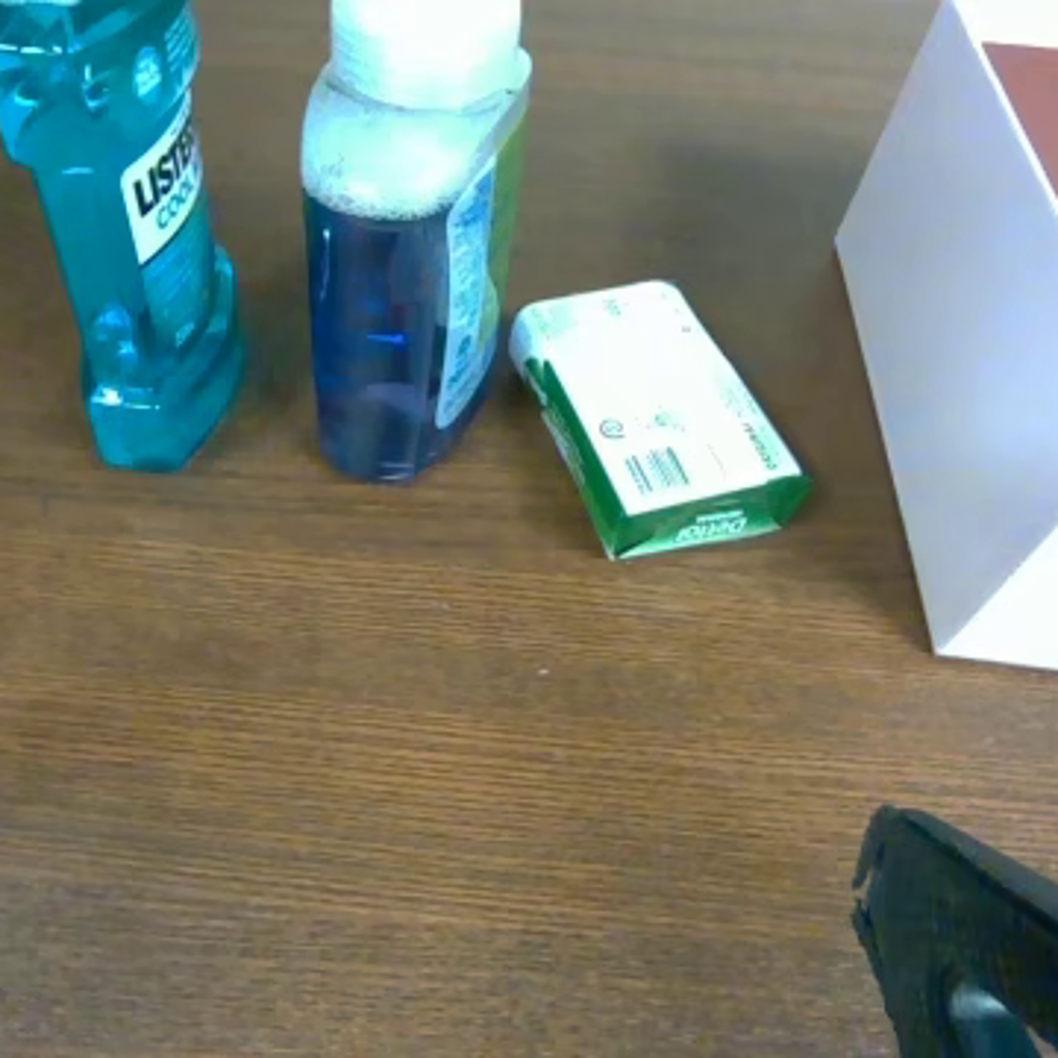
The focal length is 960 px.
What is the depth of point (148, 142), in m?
0.211
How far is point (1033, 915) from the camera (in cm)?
7.1
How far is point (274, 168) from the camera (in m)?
0.388
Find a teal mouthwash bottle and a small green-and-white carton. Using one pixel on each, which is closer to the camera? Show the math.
Teal mouthwash bottle: at (127, 218), depth ≈ 21.7 cm
Small green-and-white carton: at (665, 418), depth ≈ 26.8 cm
Compare the depths: 21.7 < 26.8
Answer: teal mouthwash bottle
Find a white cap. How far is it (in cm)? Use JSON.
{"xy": [424, 42], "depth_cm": 20.1}
